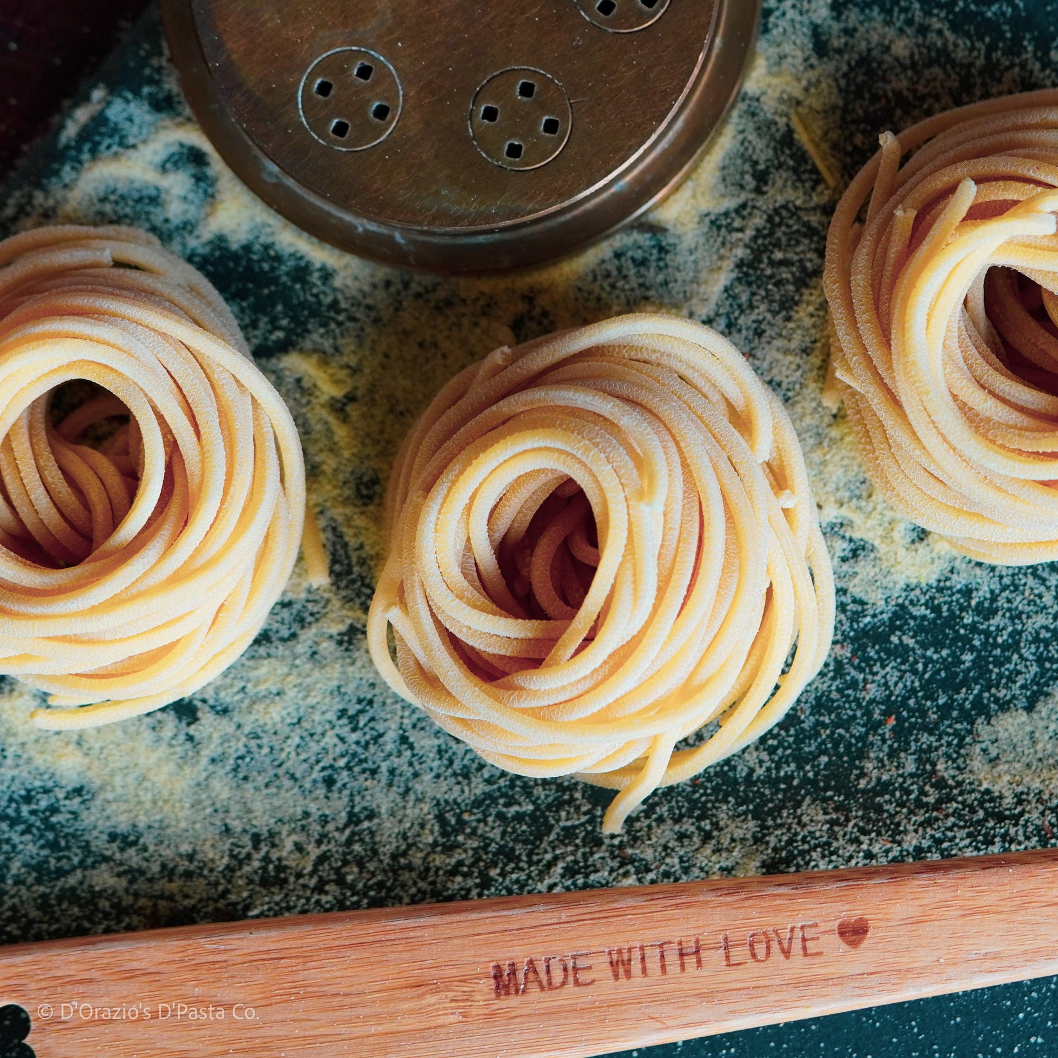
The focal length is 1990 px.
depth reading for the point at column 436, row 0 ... 10.6 in
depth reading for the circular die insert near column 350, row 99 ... 10.7 in
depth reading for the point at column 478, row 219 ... 10.7 in
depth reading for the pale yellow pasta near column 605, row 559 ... 9.8 in
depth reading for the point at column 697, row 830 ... 11.3 in
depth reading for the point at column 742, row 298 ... 11.3 in
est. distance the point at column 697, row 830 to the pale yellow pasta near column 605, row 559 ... 2.3 in
